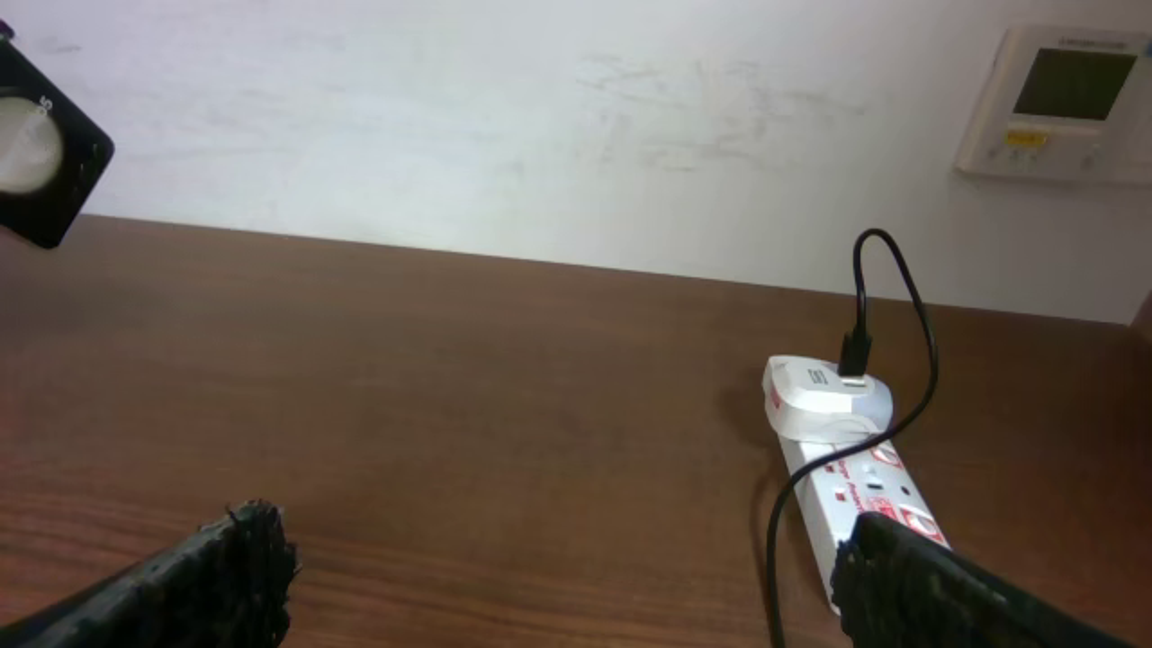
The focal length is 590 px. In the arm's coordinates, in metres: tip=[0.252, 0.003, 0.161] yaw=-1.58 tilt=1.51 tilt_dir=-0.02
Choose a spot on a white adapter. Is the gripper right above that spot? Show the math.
White adapter: at (830, 411)
Where the gripper would land: below the image
Error right in the image ≈ 0.162 m
Error up in the image ≈ 0.214 m
Image right, in the arm's axes = (cos(yaw), sin(yaw)) = (cos(-1.58), sin(-1.58)) = (-0.009, -1.000)
Image up, in the arm's axes = (-sin(yaw), cos(yaw)) = (1.000, -0.009)
Move = error right × image right + error up × image up = 0.162 × (-0.009, -1.000) + 0.214 × (1.000, -0.009) = (0.213, -0.164) m
Goal = tip + move = (0.252, 0.003) + (0.213, -0.164) = (0.465, -0.161) m
Length of the move = √(0.213² + (-0.164)²) = 0.269 m
Lined up (within 0.02 m)? 0.269 ≥ 0.02, so no
